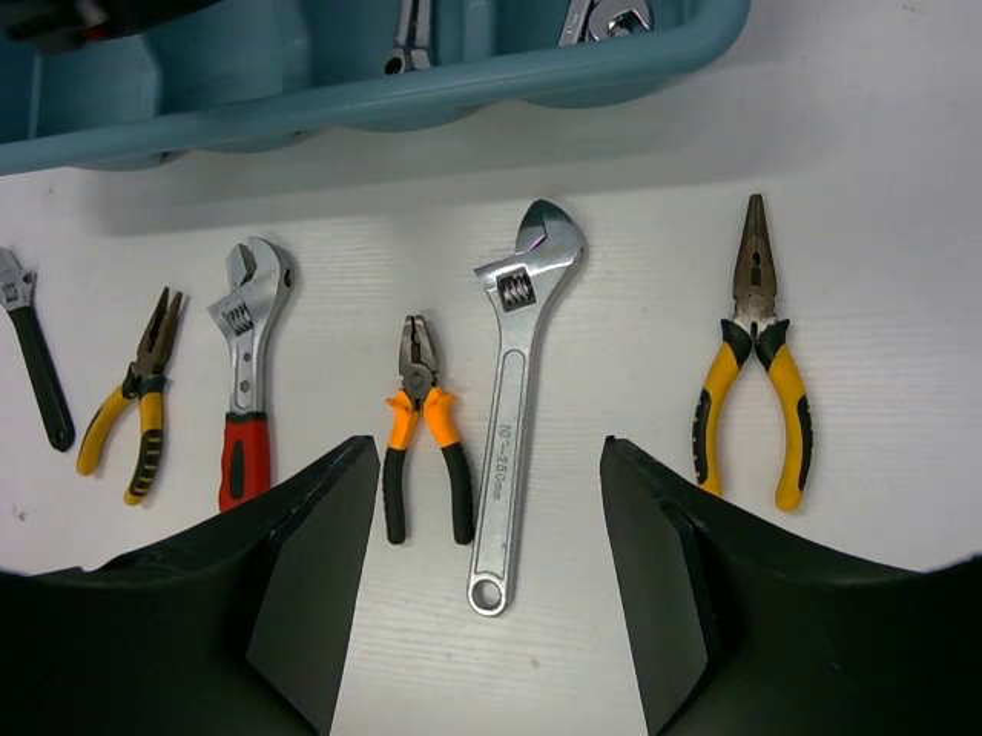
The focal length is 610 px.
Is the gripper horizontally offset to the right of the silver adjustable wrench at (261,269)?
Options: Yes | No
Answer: Yes
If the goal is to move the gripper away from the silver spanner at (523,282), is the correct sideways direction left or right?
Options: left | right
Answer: left
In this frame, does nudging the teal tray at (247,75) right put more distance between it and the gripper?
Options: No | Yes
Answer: No
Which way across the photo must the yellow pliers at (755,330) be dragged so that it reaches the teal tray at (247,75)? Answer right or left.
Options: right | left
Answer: left
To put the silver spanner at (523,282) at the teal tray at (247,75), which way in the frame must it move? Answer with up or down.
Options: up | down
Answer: up
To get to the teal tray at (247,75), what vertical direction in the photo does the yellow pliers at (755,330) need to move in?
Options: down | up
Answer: up
